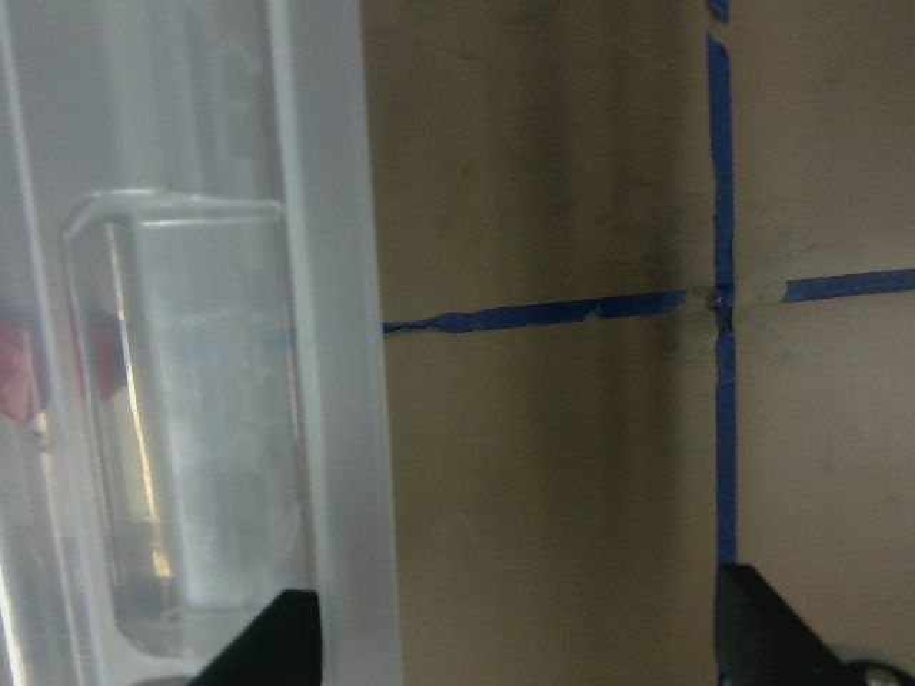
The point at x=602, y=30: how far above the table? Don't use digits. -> zero millimetres
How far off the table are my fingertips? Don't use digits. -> one hundred fifty-four millimetres
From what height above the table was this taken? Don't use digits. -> three hundred millimetres
